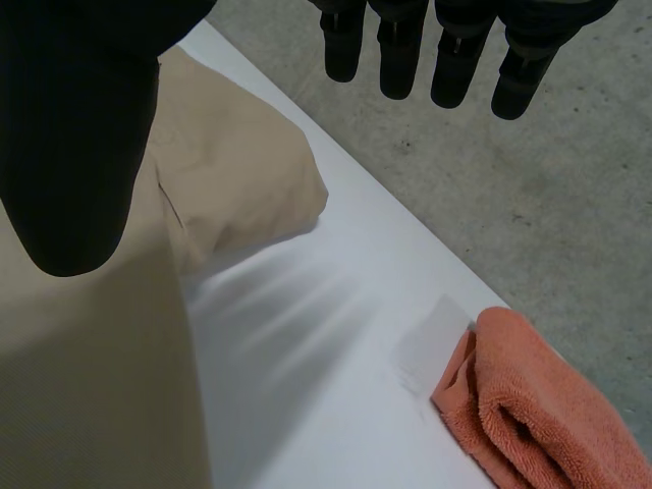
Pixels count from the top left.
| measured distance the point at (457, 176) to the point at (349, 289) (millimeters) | 361 |
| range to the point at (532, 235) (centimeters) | 60.1 |
